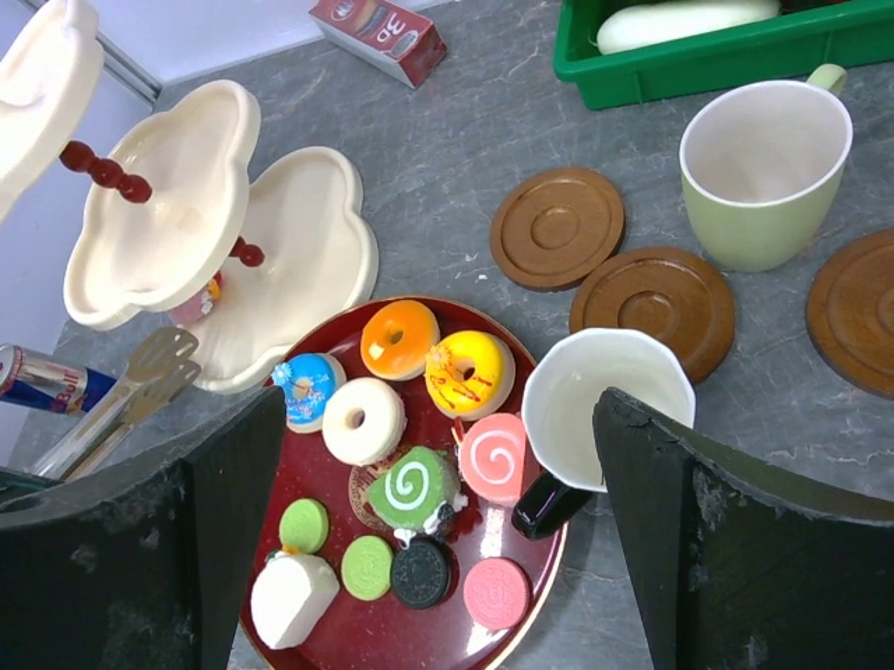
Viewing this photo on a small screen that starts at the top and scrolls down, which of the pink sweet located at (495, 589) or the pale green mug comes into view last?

The pink sweet.

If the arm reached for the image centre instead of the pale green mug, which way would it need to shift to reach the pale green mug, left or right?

Right.

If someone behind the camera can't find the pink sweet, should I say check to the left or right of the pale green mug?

Left.

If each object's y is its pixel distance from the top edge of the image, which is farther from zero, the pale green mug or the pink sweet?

The pink sweet.

